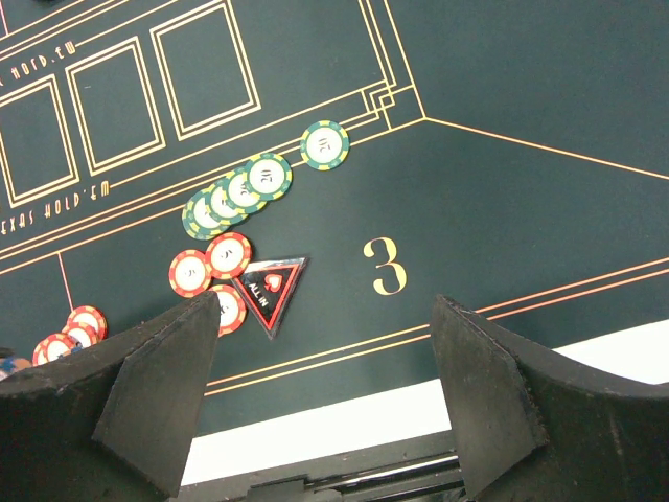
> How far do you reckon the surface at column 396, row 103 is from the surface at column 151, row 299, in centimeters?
26.2 cm
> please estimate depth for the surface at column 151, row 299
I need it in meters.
0.354 m
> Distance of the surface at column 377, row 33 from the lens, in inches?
12.7 in
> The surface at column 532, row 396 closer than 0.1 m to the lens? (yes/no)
yes
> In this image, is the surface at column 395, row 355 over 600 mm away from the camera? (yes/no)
no
